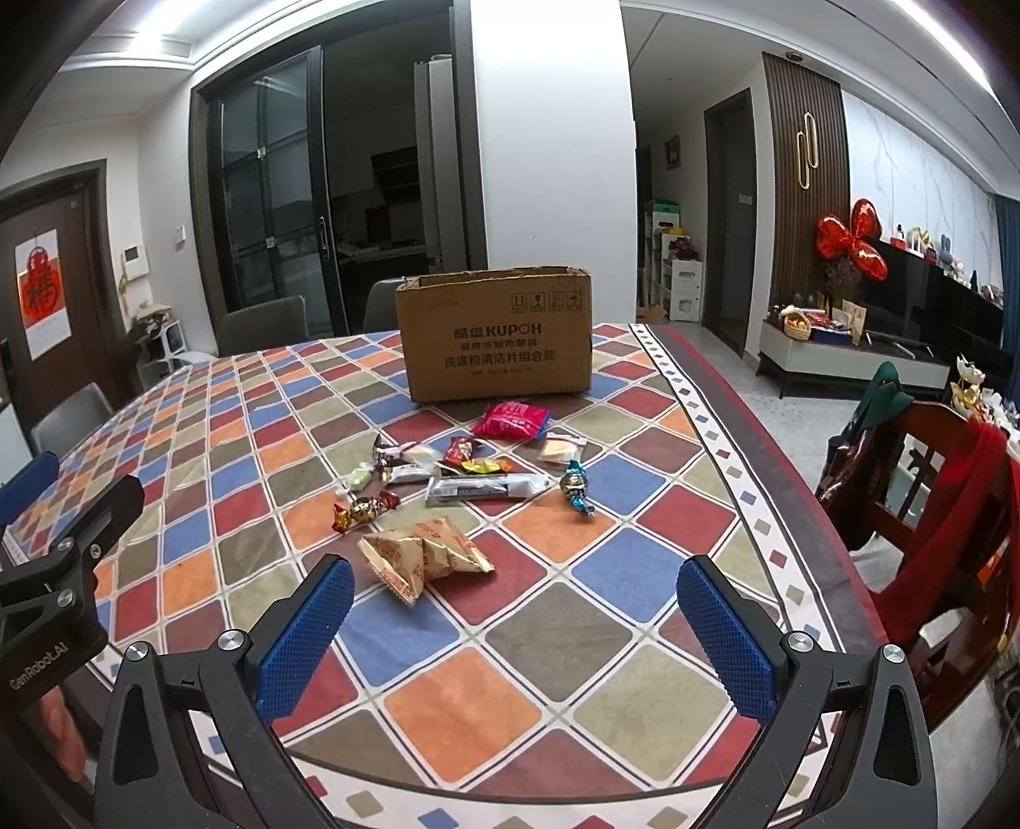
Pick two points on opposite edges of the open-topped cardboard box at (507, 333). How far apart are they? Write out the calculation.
Physical span ≈ 22.6 cm
Edges: (401, 340), (592, 328)
Span in the image = sqrt((592 - 401)^2 + (340 - 328)^2) = 191 px
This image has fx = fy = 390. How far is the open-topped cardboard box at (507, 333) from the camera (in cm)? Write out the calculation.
Depth = focal length * physical span / span in the image = 390 * 22.6 / 191 = 46.1 cm
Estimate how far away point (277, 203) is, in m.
1.371
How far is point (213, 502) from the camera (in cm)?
33.9
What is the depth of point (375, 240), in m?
3.242
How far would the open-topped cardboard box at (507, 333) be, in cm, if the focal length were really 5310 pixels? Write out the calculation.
Depth = focal length * physical span / span in the image = 5310 * 22.6 / 191 = 628.3 cm
